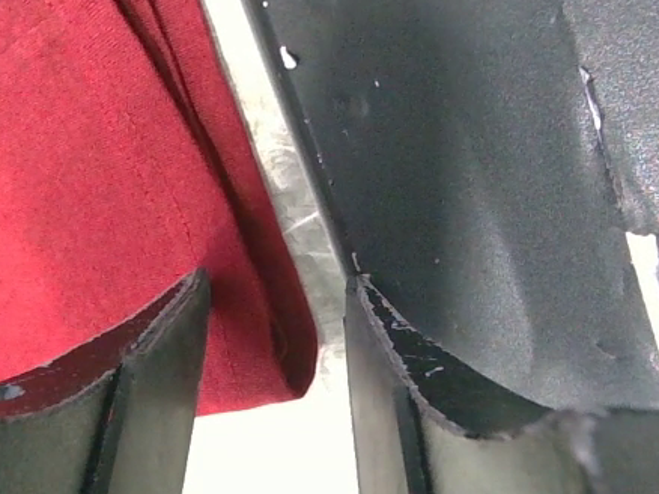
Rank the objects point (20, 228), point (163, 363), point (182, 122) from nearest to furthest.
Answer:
point (163, 363) < point (182, 122) < point (20, 228)

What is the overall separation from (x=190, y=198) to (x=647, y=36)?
110 millimetres

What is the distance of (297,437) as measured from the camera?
0.559 ft

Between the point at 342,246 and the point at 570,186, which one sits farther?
the point at 342,246

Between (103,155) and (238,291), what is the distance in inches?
2.08

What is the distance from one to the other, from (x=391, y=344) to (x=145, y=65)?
0.096m

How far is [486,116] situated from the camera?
0.128m

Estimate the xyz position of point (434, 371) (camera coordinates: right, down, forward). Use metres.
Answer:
(0.015, 0.018, 0.088)

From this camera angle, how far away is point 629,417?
3.4cm

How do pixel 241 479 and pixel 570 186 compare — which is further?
pixel 241 479

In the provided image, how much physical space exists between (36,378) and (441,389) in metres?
0.056

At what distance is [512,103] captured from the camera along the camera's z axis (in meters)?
0.126

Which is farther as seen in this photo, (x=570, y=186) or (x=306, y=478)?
(x=306, y=478)

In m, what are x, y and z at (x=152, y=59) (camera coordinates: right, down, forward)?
(-0.045, -0.048, 0.146)

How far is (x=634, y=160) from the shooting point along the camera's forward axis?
12.2cm

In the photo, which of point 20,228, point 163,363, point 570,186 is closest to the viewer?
point 163,363

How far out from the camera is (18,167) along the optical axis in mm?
167

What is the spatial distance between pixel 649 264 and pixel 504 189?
0.110ft

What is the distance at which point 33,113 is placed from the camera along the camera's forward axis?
16.0 centimetres

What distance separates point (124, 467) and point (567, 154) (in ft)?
0.339

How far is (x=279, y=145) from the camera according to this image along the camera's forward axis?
0.479 ft

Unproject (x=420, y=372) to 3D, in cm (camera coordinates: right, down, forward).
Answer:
(1.3, 1.8, 8.7)

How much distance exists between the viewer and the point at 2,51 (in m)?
0.157
